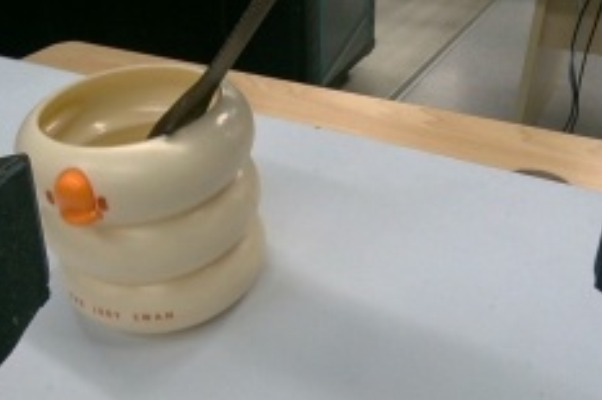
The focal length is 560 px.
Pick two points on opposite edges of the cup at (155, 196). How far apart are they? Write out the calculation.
Physical size ≈ 12.7 cm
Opposite edges: (114, 70), (196, 323)
Apparent size = √((196 − 114)² + (323 − 70)²) = 266 px
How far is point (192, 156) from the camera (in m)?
0.217
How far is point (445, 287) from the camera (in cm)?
27.7
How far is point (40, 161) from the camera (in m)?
0.215
